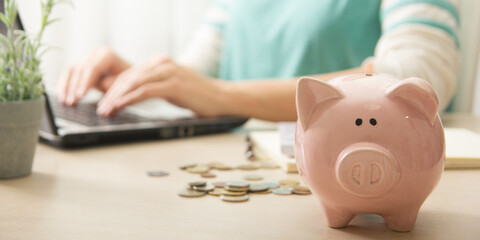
Q1. For my depth test, please say which of the pink piggy bank at [369, 146] and the silver coin at [234, 198] is the farther object.
A1. the silver coin

Q2. In actual size, not how it looks in the picture, is the pile of coin at [242, 189] or the silver coin at [234, 198] bigger?
A2. the pile of coin

Q3. Let me check the distance from the pile of coin at [242, 189] to the laptop keyboard at [91, 115]. In mm, please.
A3. approx. 356 mm

